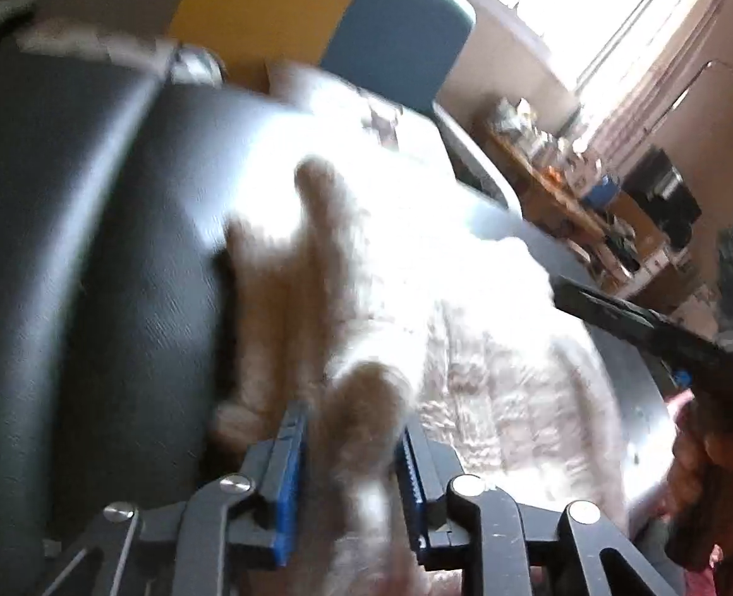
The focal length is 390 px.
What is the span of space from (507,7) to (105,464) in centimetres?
161.2

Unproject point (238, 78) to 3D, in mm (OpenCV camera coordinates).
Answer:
(-300, -532, 790)

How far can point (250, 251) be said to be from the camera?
0.623 ft

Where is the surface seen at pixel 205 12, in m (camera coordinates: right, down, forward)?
(-0.352, -0.650, 0.647)

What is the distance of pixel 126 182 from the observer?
236 mm

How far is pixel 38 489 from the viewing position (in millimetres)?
102

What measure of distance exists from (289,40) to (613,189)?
1.753 m

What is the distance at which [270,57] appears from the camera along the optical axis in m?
0.782

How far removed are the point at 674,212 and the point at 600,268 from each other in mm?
930

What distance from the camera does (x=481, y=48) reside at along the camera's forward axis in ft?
3.835

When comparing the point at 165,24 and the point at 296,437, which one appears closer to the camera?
the point at 296,437

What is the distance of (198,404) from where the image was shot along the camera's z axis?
0.173m

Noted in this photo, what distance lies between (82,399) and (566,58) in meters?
1.902

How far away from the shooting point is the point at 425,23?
2.755 ft

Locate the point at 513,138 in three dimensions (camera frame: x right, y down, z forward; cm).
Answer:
(55.2, -59.4, 128.7)

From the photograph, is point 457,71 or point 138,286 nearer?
point 138,286

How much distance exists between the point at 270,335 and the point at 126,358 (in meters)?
0.079

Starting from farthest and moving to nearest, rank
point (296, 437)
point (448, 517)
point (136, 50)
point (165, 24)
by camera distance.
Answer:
point (165, 24)
point (136, 50)
point (296, 437)
point (448, 517)

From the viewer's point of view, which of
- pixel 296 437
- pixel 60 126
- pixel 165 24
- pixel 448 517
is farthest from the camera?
pixel 165 24

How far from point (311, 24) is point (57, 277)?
876 millimetres

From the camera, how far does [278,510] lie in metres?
0.071

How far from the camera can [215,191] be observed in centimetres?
28.2

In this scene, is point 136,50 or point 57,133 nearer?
point 57,133
